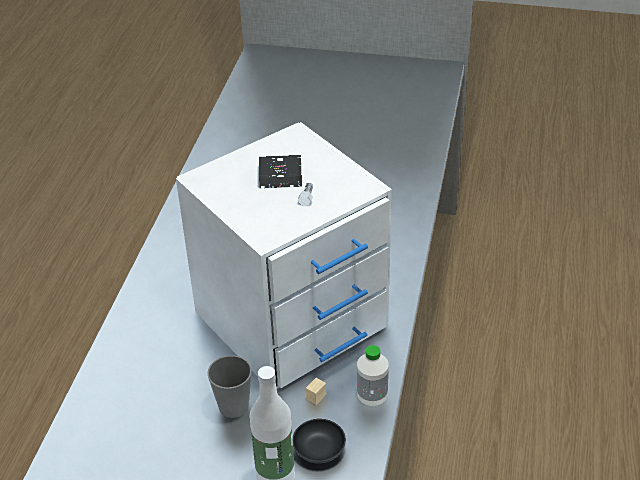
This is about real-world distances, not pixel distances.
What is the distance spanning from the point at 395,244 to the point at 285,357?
532mm

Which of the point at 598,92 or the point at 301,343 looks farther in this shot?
the point at 598,92

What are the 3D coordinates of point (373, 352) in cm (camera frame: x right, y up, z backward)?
(10.8, -22.7, -206.9)

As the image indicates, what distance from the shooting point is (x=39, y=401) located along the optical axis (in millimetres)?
2964

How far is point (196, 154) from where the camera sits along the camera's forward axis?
2826 mm

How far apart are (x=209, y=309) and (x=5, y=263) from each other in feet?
4.608

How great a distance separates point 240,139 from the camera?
2875 millimetres

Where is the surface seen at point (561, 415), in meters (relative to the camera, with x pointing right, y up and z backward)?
(0.678, -0.492, -2.878)

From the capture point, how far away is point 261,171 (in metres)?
2.071

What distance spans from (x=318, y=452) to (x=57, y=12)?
3299 millimetres

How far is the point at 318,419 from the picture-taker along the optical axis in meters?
2.078

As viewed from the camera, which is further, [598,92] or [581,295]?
[598,92]

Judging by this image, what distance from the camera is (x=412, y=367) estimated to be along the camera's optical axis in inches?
119.20

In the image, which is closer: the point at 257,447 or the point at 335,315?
the point at 257,447

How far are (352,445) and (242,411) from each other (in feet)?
0.786

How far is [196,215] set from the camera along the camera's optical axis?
210.0cm

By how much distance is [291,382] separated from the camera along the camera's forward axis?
2191 millimetres
